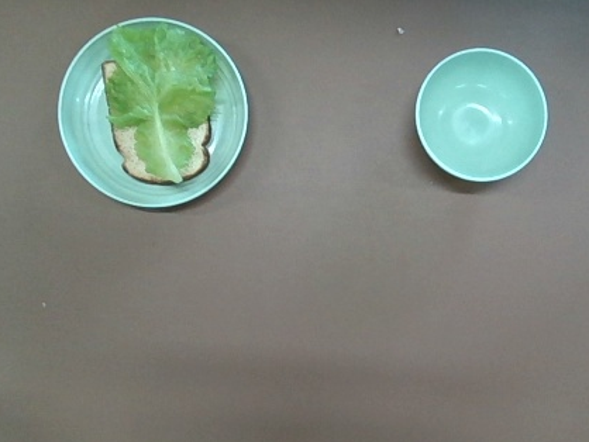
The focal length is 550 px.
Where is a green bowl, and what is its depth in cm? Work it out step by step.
Position in the image: (481, 103)
Edge pixels: (481, 48), (481, 180)
Size in the image = 180 − 48 = 132 px
Actual size ≈ 13.4 cm
Depth = focal length × actual size ÷ size in the image = 550 × 13.4 ÷ 132 = 55.8 cm
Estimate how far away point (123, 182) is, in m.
0.586
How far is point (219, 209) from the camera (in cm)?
59.9
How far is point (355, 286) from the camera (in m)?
0.603
